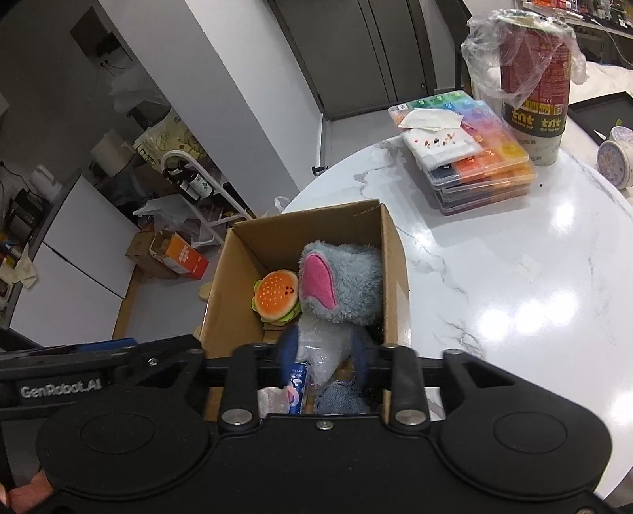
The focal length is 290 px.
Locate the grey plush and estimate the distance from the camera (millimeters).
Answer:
(340, 285), 230 millimeters

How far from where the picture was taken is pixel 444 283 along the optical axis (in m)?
0.29

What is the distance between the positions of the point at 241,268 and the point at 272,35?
141.0 centimetres

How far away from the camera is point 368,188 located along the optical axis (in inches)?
15.62

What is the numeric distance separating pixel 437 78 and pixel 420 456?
78.65 inches

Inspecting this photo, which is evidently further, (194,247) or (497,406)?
(194,247)

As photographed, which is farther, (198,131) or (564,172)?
(198,131)

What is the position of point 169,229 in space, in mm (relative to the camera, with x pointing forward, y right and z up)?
(1384, -811, 165)

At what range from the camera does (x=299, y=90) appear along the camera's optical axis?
142.6 centimetres

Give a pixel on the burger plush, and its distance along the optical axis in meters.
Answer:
(276, 297), 0.291 meters

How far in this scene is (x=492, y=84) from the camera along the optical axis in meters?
0.26

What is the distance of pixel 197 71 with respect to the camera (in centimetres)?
71.0

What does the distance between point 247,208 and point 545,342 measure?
1243 millimetres

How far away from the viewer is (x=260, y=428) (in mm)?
53

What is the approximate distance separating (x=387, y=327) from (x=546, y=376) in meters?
0.17

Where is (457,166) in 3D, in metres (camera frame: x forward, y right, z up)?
(0.286, 0.145, 0.103)

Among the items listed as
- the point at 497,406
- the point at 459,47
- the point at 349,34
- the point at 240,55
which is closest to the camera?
the point at 497,406

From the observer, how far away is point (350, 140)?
5.353 ft

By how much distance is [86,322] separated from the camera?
3.879 ft

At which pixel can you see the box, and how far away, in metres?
(392, 245), 0.235 metres

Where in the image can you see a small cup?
(615,158)

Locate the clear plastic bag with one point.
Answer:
[323, 348]
